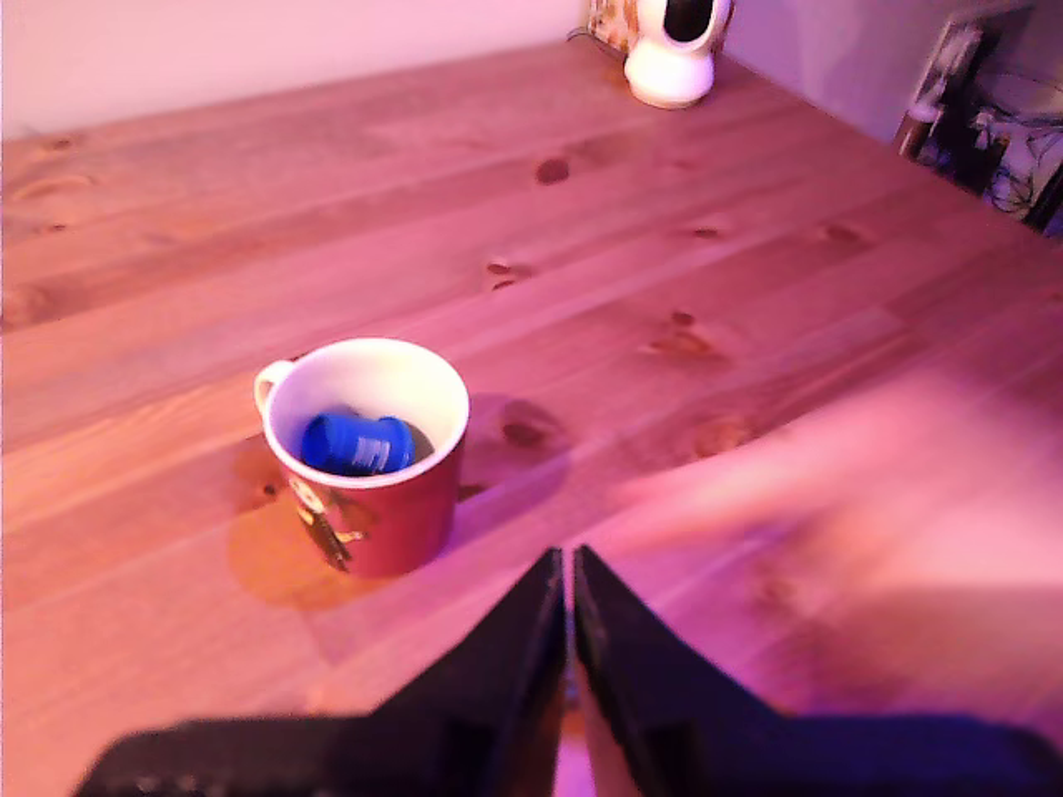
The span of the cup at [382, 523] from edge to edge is 73 millimetres.
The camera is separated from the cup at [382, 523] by 305 millimetres.
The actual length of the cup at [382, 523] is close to 107 millimetres.
